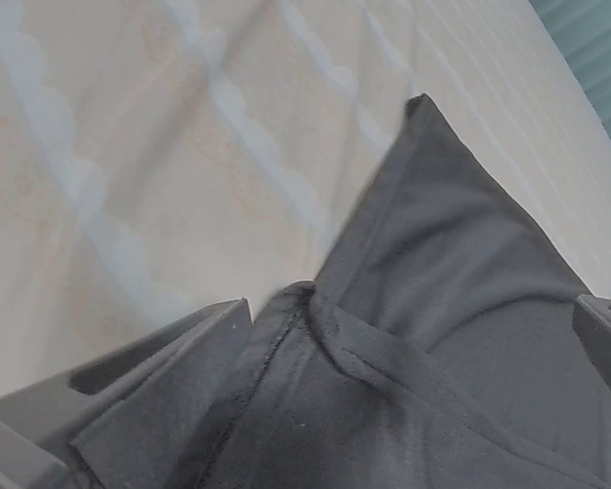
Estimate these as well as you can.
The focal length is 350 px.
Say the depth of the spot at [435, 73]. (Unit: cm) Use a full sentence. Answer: The spot at [435, 73] is at a depth of 27.1 cm.
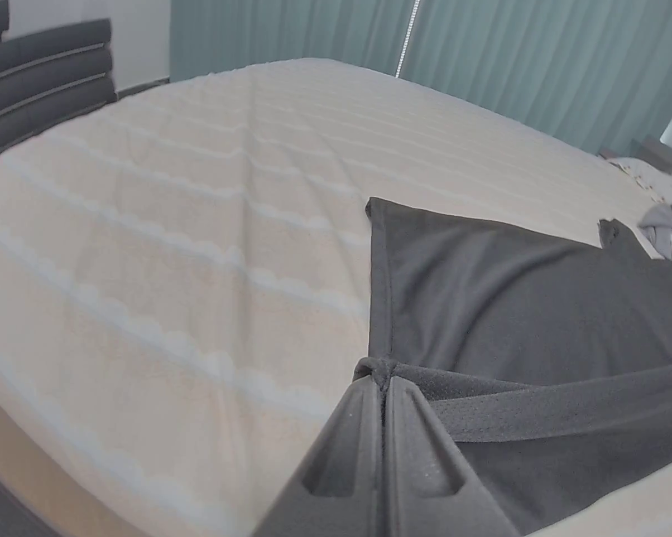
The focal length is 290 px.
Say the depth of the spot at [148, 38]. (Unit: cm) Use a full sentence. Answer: The spot at [148, 38] is at a depth of 143.7 cm.
